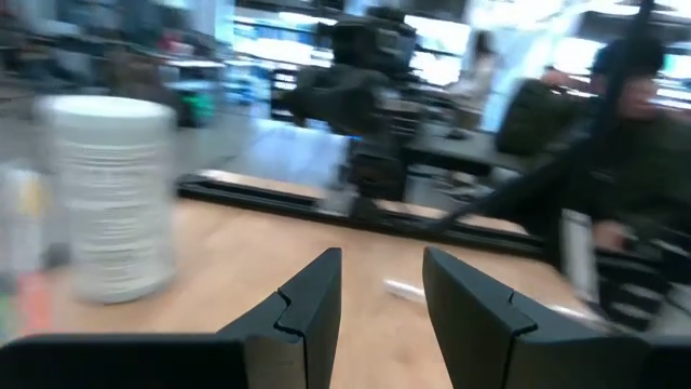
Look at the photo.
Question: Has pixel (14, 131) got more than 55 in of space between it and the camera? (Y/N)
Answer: Y

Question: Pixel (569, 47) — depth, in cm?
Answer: 357 cm

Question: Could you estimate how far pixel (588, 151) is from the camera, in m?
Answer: 0.57 m

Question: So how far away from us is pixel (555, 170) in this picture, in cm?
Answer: 60 cm

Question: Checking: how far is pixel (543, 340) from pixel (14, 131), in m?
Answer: 4.67 m

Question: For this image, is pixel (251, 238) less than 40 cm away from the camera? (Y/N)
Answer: N

